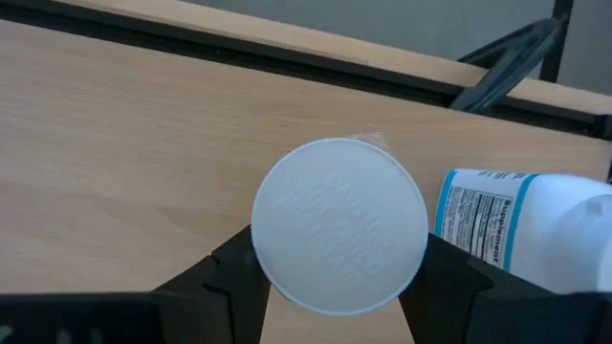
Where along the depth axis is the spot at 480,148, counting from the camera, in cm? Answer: 16.7 centimeters
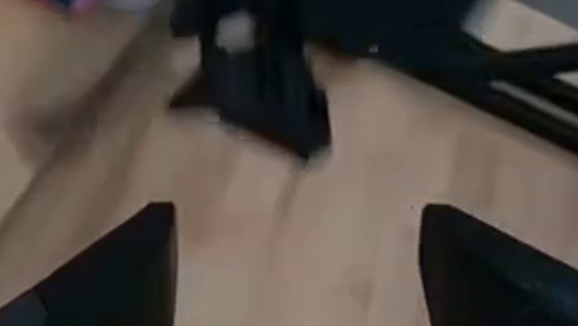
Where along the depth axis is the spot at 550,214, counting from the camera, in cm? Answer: 68.5 centimeters
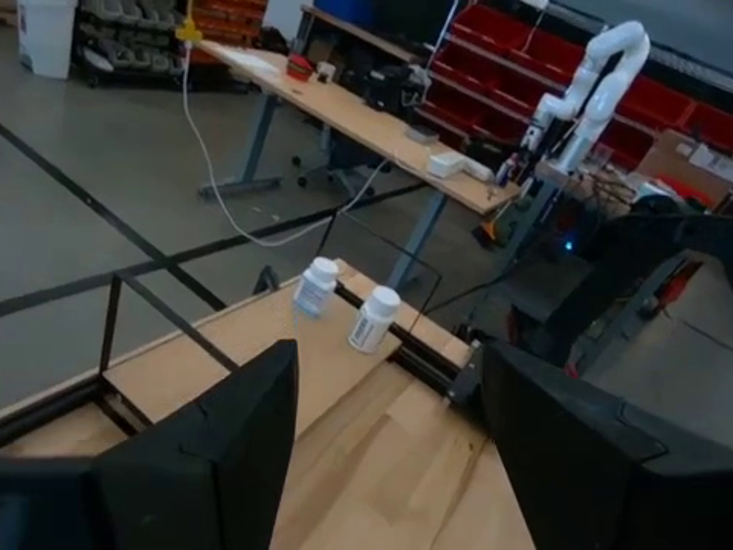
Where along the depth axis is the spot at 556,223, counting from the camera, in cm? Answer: 255.4 centimeters
